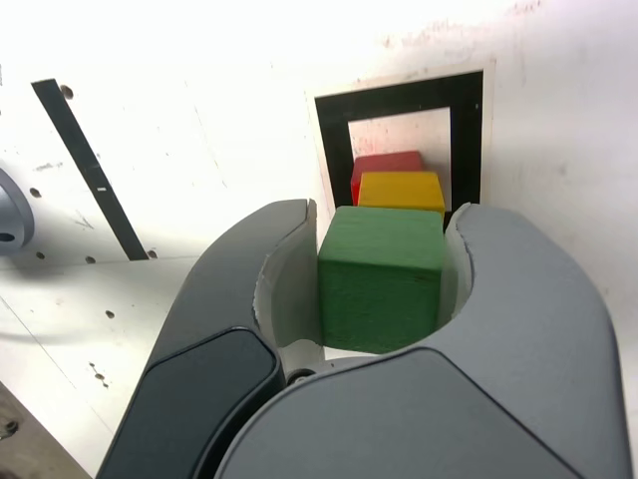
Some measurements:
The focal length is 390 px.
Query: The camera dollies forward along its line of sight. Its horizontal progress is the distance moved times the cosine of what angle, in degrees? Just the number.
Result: 56
